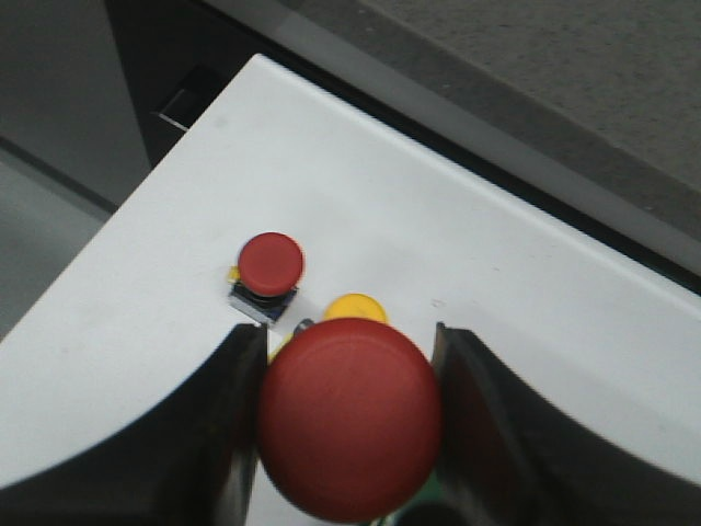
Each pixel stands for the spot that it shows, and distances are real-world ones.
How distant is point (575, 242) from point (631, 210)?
0.158 feet

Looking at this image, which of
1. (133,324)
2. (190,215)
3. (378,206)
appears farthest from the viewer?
(378,206)

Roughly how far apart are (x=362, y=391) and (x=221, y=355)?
2.8cm

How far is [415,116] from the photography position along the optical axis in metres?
0.436

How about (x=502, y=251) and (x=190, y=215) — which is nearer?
(x=190, y=215)

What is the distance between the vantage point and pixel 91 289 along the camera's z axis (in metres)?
0.352

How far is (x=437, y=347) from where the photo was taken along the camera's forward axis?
12.1 cm

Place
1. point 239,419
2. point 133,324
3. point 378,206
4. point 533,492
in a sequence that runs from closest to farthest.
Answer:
point 533,492 < point 239,419 < point 133,324 < point 378,206

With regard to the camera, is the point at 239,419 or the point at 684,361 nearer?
the point at 239,419

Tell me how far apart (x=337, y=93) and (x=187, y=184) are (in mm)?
148

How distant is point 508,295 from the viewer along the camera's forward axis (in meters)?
0.401

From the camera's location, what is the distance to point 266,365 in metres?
0.120

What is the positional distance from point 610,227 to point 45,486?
440 mm

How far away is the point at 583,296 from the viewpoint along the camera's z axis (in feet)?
1.347

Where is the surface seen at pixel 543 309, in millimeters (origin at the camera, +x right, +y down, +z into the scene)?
(143, 53, 401)

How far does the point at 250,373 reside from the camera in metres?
0.100

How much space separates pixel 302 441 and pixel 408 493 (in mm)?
22

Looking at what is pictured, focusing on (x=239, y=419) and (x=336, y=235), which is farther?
(x=336, y=235)

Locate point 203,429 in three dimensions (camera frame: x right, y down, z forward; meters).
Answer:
(-0.021, 0.027, 0.076)

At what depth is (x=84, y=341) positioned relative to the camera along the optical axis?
339 millimetres

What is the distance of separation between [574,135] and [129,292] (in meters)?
0.313

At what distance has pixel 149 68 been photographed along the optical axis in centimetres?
56.9

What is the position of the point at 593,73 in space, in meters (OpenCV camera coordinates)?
(0.166, -0.113, 0.372)
